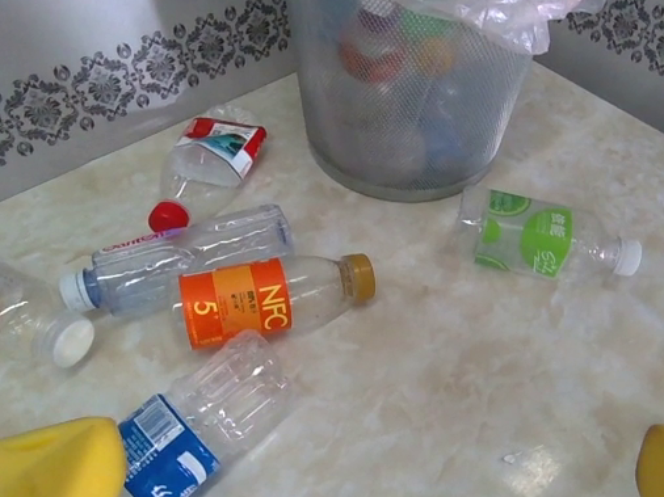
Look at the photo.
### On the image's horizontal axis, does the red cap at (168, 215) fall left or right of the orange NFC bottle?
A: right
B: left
B

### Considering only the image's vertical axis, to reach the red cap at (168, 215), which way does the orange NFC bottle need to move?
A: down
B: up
B

